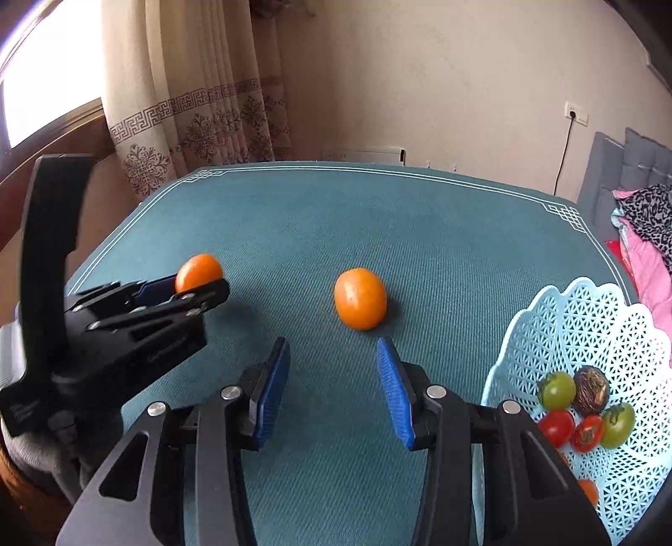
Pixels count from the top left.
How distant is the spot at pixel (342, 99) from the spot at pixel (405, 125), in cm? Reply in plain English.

The actual distance between the spot at pixel (405, 125) and the spot at pixel (342, 99) is close to 33.4 cm.

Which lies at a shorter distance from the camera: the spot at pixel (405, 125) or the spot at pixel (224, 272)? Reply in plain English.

Comparing the spot at pixel (405, 125) with the spot at pixel (224, 272), the nearer to the camera is the spot at pixel (224, 272).

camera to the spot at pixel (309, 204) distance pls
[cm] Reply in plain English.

The camera sees the spot at pixel (309, 204) at a depth of 30.6 cm.

